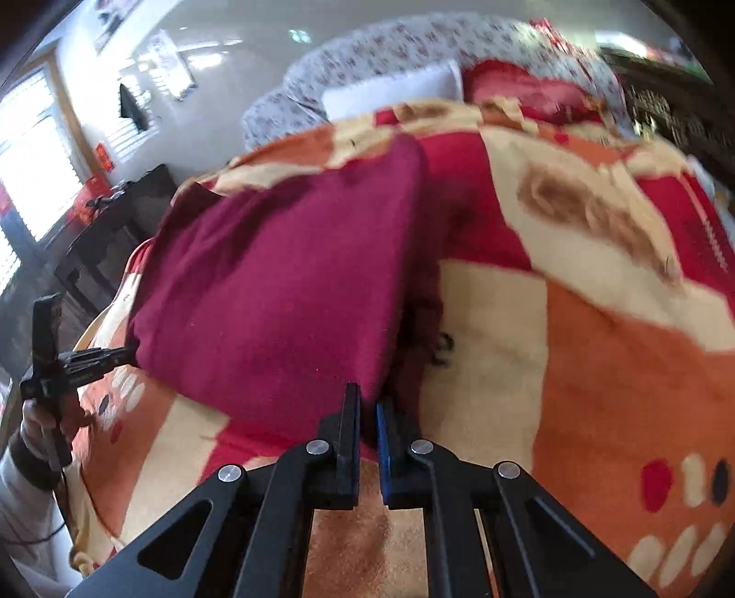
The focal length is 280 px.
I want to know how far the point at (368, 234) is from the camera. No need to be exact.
The point at (368, 234) sits about 6 in away.
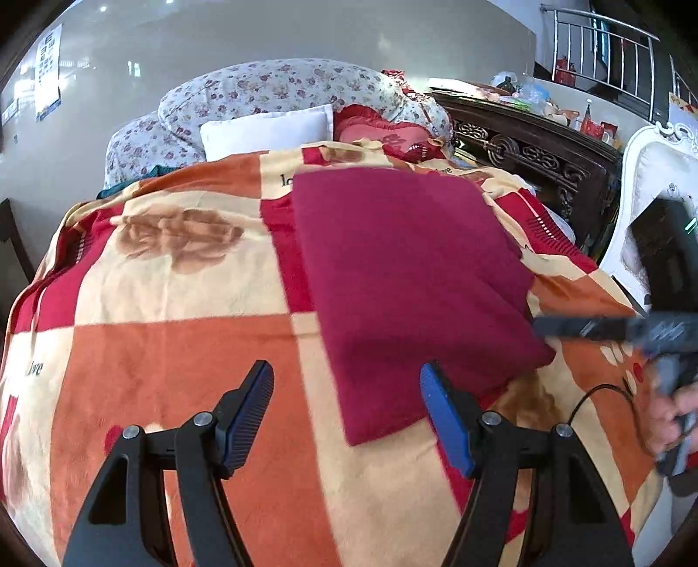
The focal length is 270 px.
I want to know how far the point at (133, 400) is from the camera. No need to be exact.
The point at (133, 400) sits about 6 in away.
